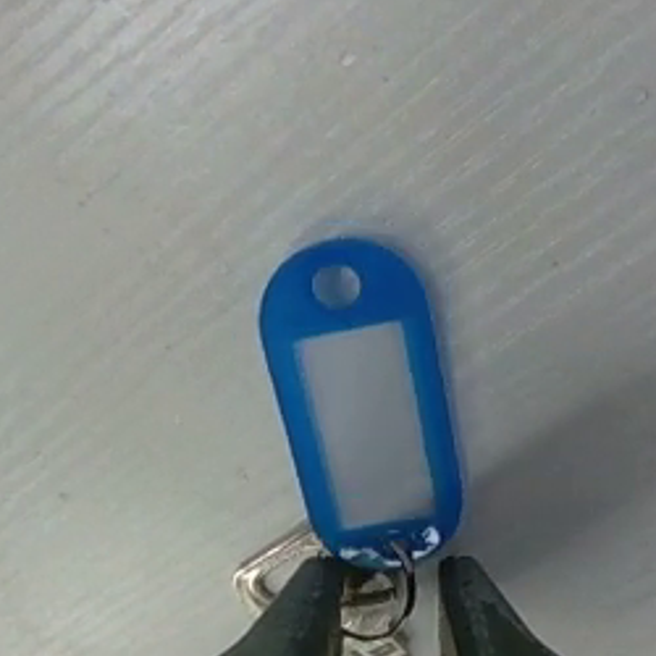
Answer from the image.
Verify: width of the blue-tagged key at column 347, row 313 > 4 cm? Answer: No
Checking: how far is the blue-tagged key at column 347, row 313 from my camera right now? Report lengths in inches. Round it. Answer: 5 in
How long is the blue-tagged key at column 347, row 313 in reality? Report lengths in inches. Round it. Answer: 2 in
